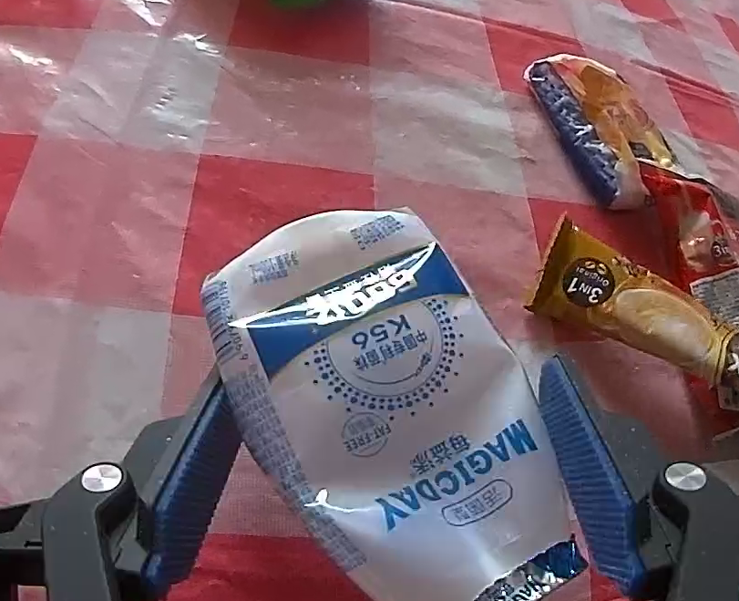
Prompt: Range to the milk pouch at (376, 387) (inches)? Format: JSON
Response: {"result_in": 4.1}

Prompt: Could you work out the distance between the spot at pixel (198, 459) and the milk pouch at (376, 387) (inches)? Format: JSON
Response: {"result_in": 1.4}

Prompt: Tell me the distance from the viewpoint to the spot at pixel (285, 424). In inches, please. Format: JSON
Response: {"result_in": 3.9}

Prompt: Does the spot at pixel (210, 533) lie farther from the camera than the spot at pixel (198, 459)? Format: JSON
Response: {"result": true}

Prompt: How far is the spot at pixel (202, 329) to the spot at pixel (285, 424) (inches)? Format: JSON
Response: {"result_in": 2.1}

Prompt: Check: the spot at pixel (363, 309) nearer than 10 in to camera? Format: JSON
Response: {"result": true}

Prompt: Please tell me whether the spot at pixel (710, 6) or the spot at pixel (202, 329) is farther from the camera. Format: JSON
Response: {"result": "spot at pixel (710, 6)"}

